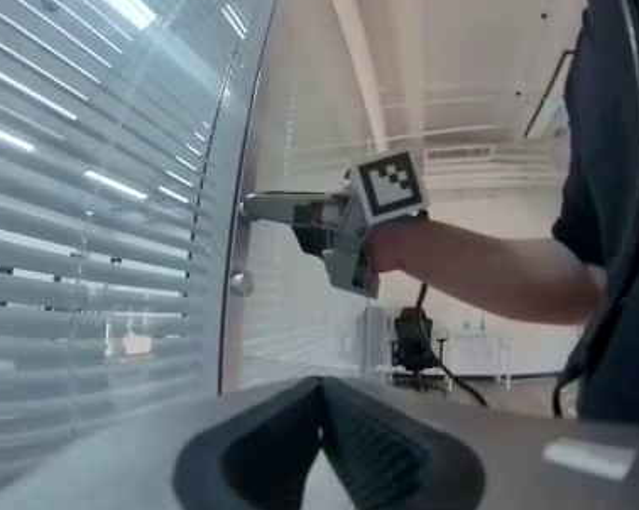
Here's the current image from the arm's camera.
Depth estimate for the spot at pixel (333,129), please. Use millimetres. It's 875 mm away.
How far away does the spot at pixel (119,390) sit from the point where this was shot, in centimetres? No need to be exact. Maybe 17 cm.
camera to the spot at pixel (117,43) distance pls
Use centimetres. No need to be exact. I'd say 16 cm.
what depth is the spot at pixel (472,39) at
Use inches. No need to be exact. 76 in from the camera.
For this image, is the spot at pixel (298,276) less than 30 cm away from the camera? no
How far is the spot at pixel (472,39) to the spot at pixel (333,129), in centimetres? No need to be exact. I'd say 253 cm.
